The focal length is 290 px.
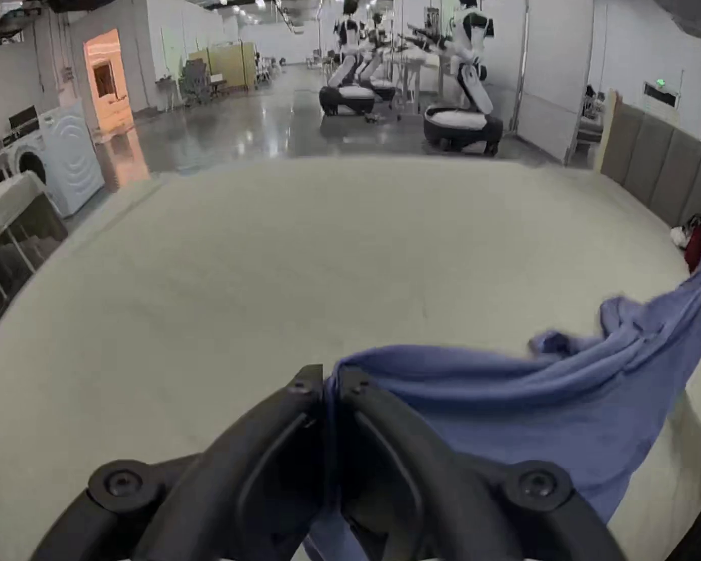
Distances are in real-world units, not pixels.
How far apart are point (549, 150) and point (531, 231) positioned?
105.53 inches

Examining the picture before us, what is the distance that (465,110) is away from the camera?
2.151 m

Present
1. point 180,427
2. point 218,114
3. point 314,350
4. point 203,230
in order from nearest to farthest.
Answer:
point 180,427, point 314,350, point 203,230, point 218,114

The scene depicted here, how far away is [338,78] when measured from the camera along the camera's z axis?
9.802 ft

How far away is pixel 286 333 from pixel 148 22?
23.443ft

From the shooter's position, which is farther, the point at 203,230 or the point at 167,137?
the point at 167,137

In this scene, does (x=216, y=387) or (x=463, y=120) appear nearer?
(x=216, y=387)

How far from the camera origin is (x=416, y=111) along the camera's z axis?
352.5 cm

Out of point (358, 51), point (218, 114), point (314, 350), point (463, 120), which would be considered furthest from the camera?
point (218, 114)

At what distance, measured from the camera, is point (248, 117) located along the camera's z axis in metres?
3.589

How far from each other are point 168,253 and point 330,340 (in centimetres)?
38.3

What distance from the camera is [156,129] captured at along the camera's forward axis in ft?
11.859

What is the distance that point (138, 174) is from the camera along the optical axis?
217.2 centimetres

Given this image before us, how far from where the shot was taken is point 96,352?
0.319 m

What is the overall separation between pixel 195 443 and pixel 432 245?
0.493 metres

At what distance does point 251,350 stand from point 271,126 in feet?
11.496

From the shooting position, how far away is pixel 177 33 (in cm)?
417.6

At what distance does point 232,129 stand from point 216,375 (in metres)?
3.703

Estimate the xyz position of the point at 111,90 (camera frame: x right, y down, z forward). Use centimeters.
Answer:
(-556.8, -424.6, 403.8)

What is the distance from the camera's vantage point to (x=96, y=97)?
12.604 feet

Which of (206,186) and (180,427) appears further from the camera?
(206,186)

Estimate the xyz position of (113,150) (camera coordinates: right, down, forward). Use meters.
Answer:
(-3.472, -1.796, 2.934)

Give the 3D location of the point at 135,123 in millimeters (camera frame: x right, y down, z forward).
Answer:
(-4480, -3167, 4223)
